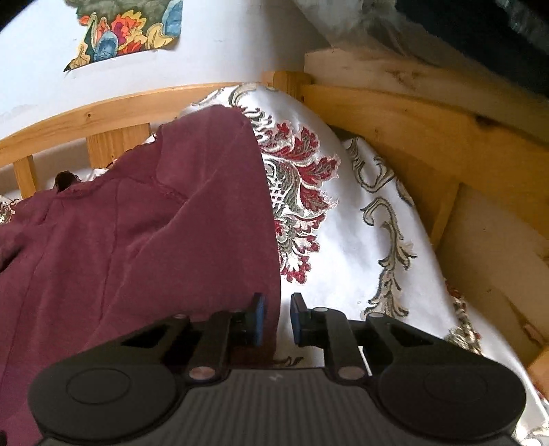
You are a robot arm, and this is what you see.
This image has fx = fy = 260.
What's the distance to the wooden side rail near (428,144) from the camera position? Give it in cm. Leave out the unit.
17.4

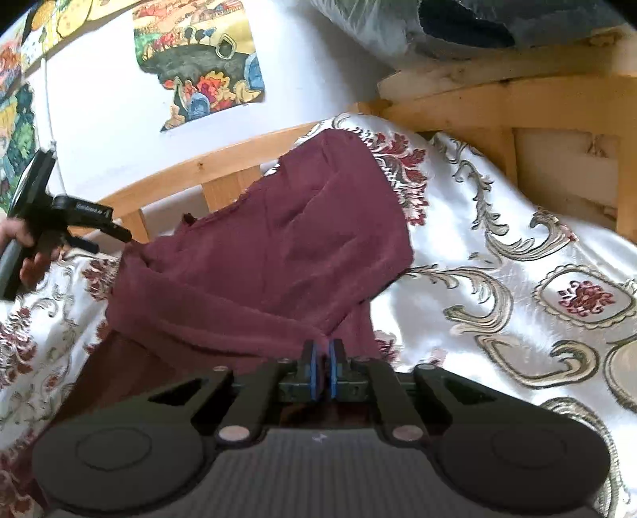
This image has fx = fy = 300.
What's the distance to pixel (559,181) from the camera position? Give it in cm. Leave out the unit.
22.1

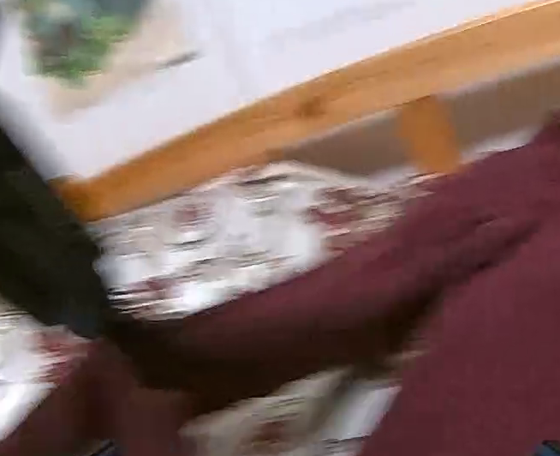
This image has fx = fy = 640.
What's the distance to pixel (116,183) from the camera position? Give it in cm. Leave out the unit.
79.7

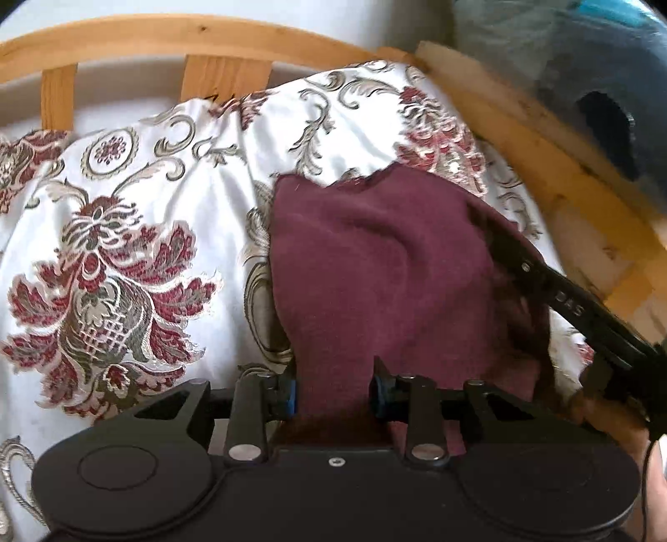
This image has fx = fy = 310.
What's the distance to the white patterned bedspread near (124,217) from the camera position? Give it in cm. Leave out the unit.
18.9

